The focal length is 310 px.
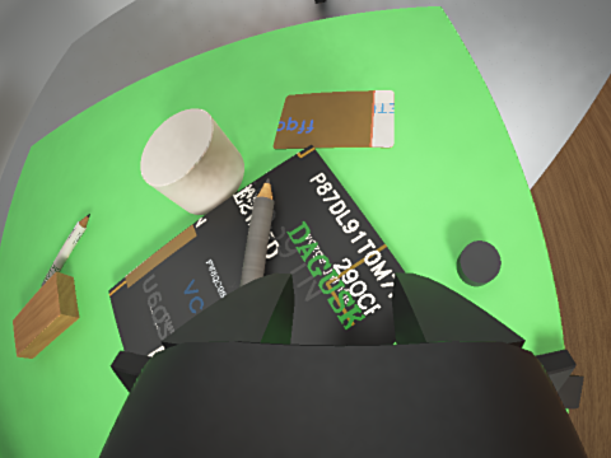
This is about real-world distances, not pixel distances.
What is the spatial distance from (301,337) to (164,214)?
0.15 meters

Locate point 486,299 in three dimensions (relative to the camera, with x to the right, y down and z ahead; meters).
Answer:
(0.099, 0.039, 0.145)

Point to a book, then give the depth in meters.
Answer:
[298, 244], 0.175 meters

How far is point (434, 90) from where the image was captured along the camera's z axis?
201 millimetres

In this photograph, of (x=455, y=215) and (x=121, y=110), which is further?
(x=121, y=110)

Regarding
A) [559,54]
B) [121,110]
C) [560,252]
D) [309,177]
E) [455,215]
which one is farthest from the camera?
[559,54]

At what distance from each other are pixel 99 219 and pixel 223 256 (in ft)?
0.53

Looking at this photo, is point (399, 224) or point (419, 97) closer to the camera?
point (399, 224)

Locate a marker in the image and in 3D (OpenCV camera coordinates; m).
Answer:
(257,235), at (-0.027, 0.004, 0.171)

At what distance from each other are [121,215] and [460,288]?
10.59 inches

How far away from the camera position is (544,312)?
132 millimetres

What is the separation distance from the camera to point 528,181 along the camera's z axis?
102.8cm

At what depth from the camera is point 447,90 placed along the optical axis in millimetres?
198

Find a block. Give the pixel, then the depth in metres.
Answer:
(46, 316), 0.206 metres

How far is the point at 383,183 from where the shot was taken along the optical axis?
18.6 cm

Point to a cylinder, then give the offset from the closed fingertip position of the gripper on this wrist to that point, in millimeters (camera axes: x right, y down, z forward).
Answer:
(192,162), offset (-79, -57, 74)

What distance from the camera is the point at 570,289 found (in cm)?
48.2

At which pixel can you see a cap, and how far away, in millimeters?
(479,263), 143 millimeters

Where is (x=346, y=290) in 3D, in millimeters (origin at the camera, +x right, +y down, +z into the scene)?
(22, 33, 159)

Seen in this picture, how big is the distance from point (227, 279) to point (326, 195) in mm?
78

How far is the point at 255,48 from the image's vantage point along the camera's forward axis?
27.4 cm

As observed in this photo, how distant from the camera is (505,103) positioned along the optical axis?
3.850 feet

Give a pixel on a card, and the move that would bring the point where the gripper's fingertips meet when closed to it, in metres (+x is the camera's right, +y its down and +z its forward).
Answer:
[337,120], offset (0.010, -0.097, 0.115)
